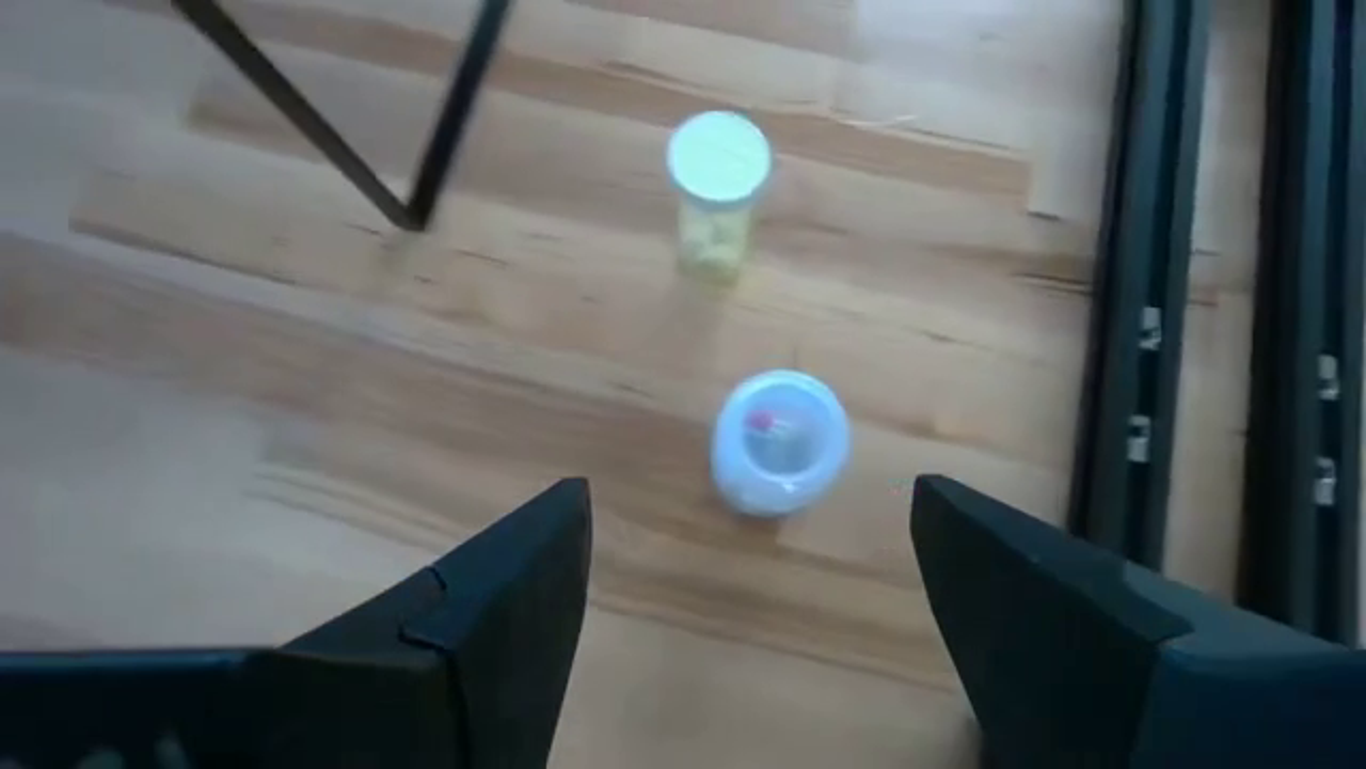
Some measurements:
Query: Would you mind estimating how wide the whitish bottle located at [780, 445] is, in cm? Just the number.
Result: 3.2
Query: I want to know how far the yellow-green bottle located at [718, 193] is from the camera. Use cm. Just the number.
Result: 18.0
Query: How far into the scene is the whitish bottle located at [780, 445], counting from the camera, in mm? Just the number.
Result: 166
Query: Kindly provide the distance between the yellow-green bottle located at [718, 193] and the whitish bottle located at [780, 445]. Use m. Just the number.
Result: 0.067
